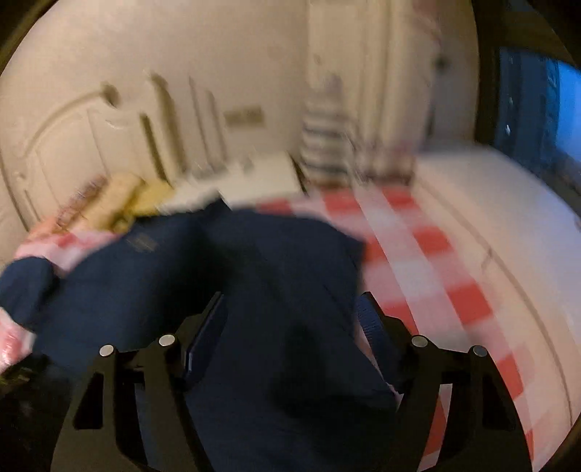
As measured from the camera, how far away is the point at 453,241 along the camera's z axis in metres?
0.270

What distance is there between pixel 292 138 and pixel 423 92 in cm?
79.1

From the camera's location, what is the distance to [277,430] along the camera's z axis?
11.5 cm

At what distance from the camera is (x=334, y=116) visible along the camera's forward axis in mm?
625

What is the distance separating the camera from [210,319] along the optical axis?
89 millimetres

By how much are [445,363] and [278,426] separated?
0.125 m

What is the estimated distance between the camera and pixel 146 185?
35.95 inches

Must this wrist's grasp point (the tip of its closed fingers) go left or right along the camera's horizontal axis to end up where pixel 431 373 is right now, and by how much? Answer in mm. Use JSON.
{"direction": "right", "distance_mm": 45}

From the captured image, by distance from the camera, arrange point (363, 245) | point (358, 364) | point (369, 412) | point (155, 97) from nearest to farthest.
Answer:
point (369, 412)
point (358, 364)
point (363, 245)
point (155, 97)

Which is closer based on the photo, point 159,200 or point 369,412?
point 369,412

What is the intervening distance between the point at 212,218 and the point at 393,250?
10.36 inches

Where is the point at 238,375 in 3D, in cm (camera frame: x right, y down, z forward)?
(-4.2, 10.8, 15.0)

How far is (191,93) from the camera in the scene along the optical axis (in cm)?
77.2

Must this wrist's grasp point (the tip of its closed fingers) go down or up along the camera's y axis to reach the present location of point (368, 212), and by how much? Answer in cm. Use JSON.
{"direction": "up", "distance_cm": 8.0}

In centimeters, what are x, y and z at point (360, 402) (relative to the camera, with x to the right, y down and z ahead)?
(5.0, 11.9, 12.6)

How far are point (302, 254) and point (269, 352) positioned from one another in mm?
112

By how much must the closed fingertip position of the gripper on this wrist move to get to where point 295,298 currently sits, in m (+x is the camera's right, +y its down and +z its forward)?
(0.003, 0.018, 0.072)

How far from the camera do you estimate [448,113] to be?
47.0 cm

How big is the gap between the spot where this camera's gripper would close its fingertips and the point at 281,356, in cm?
6.7

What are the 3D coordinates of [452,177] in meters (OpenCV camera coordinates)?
(0.263, -0.103, 0.286)

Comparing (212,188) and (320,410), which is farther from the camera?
(212,188)

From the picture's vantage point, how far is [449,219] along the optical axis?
29.2cm

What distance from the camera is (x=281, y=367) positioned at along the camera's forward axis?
0.507ft

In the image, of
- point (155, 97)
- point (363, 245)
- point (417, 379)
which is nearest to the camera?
point (417, 379)

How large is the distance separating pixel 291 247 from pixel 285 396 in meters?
0.160

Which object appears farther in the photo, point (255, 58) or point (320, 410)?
point (255, 58)

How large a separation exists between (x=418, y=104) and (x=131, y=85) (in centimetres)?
116.6
